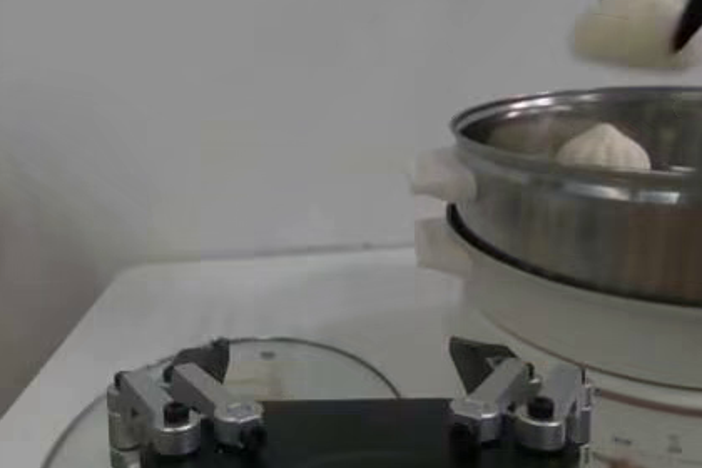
(1) How wide do my fingers need to spread to hold the cream-white handle near (x=438, y=178)?
Solution: approximately 45 mm
(2) distance from camera to the cream-white handle near (x=438, y=178)?
Solution: approximately 388 mm
